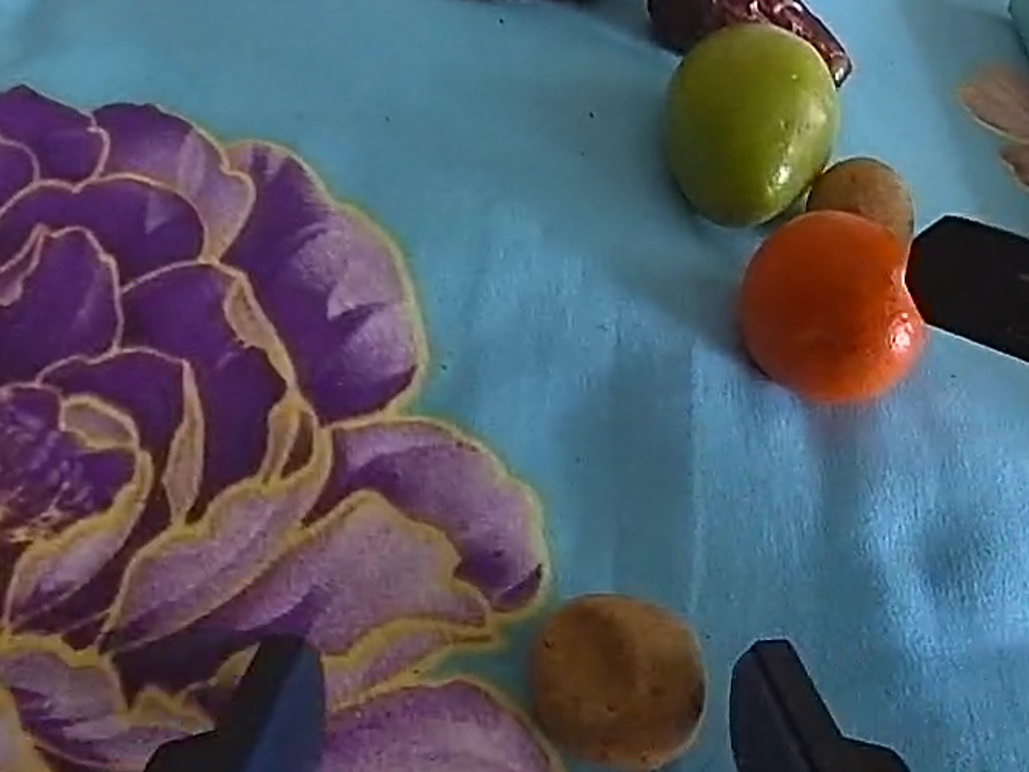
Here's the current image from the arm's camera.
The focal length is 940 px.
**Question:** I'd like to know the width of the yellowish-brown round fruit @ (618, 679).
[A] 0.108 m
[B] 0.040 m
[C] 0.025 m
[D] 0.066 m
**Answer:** [C]

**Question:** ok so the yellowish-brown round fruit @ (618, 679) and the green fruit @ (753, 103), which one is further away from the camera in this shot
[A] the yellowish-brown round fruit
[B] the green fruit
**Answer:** [B]

